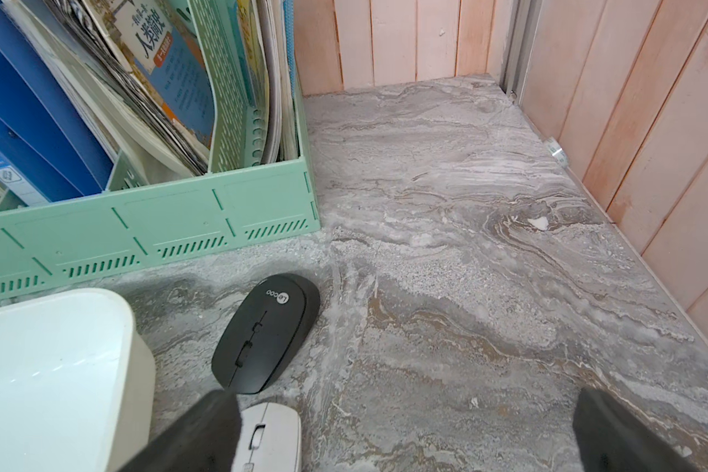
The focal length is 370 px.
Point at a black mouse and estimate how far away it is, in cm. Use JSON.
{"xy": [265, 332], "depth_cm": 29.5}
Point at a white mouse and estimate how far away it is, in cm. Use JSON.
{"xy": [263, 462], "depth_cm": 23.6}
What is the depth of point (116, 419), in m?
0.22
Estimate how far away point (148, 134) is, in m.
0.33
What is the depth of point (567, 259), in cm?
37.3
